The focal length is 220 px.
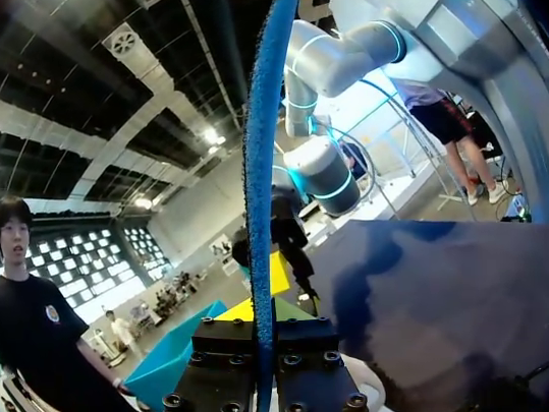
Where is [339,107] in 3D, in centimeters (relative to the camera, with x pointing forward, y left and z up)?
(180.9, -61.4, 92.8)

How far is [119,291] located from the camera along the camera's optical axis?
20.532 feet

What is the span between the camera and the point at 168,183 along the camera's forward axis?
8161 millimetres

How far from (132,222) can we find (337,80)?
32.326 feet

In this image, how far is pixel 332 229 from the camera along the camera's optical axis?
1.55 meters

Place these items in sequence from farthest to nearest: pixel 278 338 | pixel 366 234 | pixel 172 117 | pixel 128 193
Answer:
pixel 128 193 > pixel 172 117 > pixel 366 234 > pixel 278 338

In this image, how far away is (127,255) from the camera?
7462 mm

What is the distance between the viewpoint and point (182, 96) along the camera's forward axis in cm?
535.1

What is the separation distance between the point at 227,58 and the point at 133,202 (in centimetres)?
662.9

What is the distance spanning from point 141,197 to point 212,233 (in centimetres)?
343.3

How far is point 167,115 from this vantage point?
5.82 metres

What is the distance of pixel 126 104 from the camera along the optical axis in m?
4.53

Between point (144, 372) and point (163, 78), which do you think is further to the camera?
point (163, 78)

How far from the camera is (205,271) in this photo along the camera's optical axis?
7.97 meters

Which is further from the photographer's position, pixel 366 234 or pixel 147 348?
pixel 147 348

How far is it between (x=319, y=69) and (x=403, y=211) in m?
2.66

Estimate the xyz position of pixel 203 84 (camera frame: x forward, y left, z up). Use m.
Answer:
(5.573, 2.124, 3.726)

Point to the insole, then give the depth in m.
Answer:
(266, 170), 0.062 m
